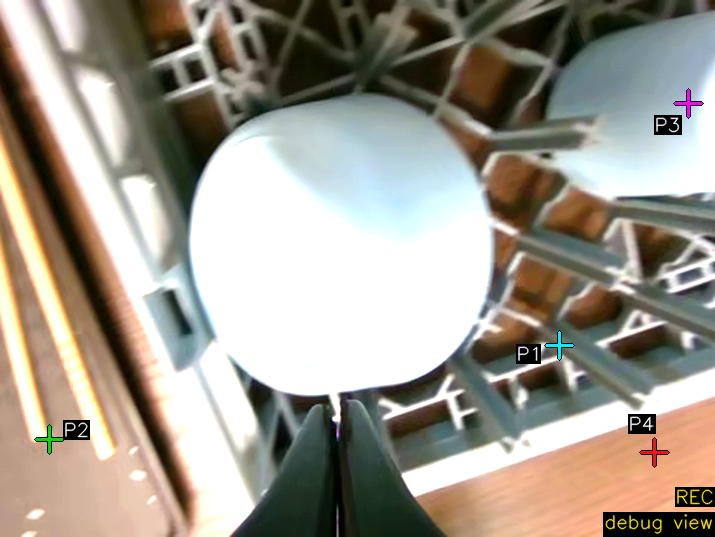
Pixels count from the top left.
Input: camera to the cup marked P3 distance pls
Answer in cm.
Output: 15.9 cm.
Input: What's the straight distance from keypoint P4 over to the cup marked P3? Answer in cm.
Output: 23.9 cm.
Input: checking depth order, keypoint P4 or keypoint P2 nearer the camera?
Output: Keypoint P2.
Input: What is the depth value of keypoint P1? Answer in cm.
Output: 25.0 cm.
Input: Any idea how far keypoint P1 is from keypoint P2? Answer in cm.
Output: 28.6 cm.
